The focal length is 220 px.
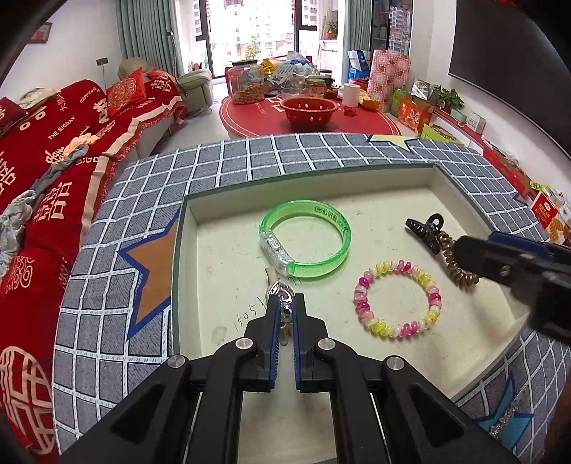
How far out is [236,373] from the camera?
0.062 meters

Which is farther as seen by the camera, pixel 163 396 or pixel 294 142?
pixel 294 142

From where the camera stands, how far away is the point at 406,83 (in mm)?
1713

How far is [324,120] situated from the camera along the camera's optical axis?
1.907 ft

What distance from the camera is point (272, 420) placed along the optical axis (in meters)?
0.102

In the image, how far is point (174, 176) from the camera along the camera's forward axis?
26.9 cm

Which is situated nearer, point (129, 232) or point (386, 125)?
point (129, 232)

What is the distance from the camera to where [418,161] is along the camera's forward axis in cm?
28.6

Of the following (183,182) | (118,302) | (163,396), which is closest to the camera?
(163,396)

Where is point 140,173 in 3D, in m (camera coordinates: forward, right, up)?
(0.280, -0.234, 0.112)

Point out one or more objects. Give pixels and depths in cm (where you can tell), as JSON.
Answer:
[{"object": "pink-and-yellow bead bracelet", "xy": [360, 296]}, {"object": "black clip", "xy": [425, 230], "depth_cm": 17.3}, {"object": "thin glittery chain", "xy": [507, 418]}, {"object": "green bangle", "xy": [343, 232]}, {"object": "cream tray", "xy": [303, 189], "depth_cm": 20.5}, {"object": "cord", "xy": [282, 291]}]

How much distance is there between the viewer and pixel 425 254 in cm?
17.4

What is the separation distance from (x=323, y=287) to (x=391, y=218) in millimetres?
106

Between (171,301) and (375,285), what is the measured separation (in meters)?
0.143

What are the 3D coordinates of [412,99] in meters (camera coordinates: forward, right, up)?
(1.668, 1.304, 1.518)

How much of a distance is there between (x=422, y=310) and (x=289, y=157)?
0.239 metres

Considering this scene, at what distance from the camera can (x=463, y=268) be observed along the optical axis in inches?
3.60

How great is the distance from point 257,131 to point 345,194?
0.509 metres
